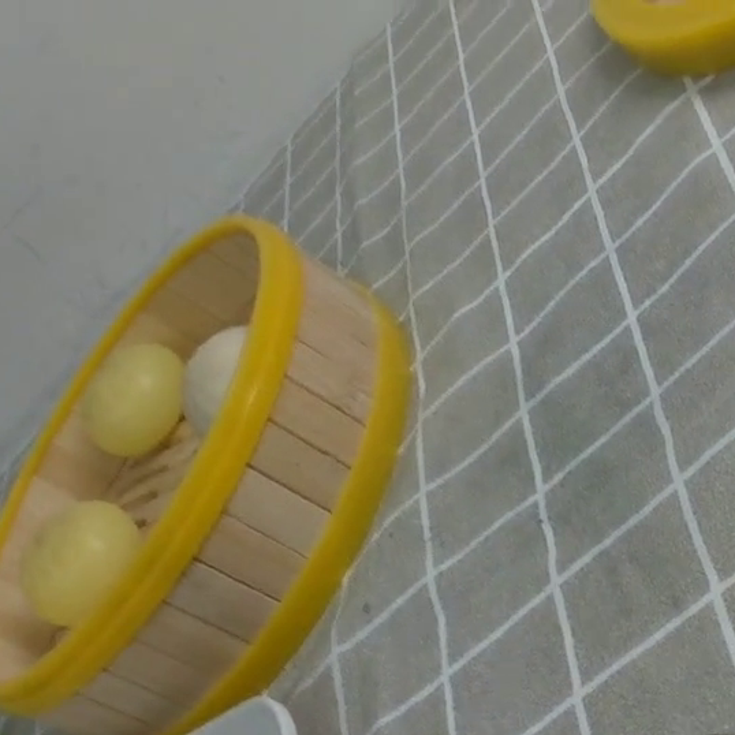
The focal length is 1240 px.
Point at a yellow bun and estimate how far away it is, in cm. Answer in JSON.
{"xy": [84, 544], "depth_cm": 51.3}
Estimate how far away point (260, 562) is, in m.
0.440
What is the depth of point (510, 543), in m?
0.383
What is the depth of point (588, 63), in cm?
50.0
